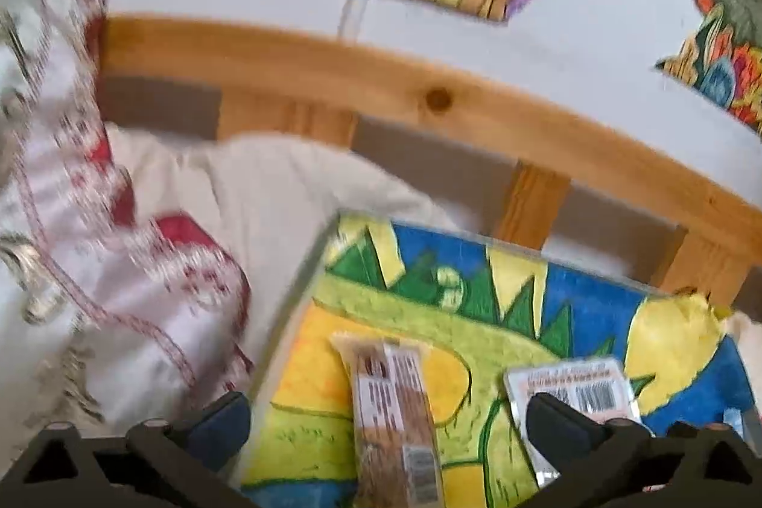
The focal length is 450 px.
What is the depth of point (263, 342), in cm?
25.4
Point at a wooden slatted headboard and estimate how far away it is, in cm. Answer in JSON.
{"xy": [446, 99], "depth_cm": 33.6}
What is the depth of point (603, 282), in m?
0.349
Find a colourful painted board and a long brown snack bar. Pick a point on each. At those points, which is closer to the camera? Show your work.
Colourful painted board: at (566, 304), depth ≈ 34.6 cm
Long brown snack bar: at (395, 431), depth ≈ 20.0 cm
Comparison: 20.0 < 34.6
Answer: long brown snack bar
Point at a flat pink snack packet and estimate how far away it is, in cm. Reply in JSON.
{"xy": [584, 385], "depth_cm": 28.0}
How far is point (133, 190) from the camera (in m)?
0.254
